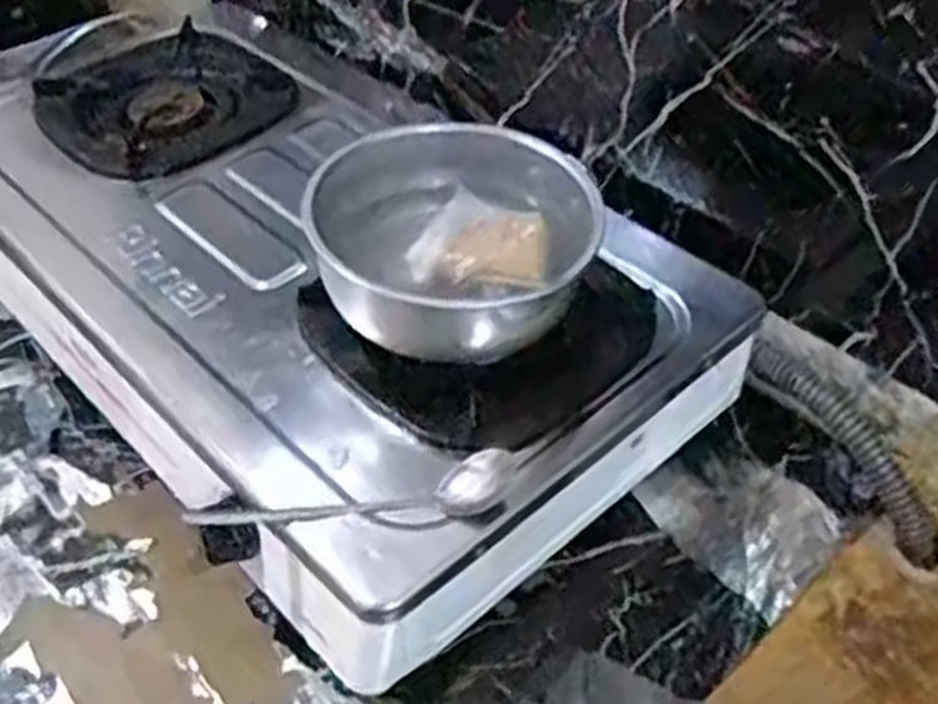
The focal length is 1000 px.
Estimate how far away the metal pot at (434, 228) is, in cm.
67.3
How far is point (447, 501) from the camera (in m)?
0.583
